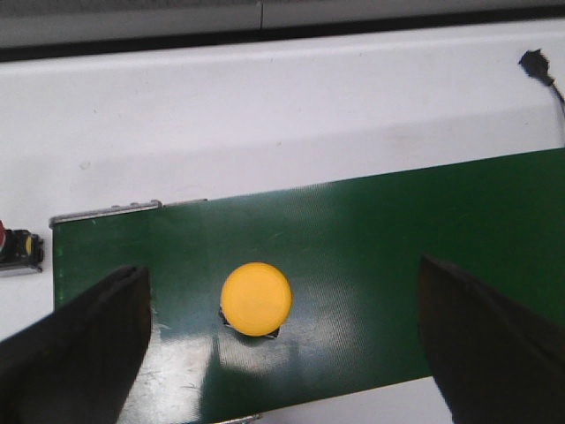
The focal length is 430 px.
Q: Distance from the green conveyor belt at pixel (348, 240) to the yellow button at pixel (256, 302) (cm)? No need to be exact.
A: Around 12cm, point to point.
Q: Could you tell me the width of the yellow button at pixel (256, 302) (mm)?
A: The yellow button at pixel (256, 302): about 36mm.
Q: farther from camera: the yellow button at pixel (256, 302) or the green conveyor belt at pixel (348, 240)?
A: The more distant is the green conveyor belt.
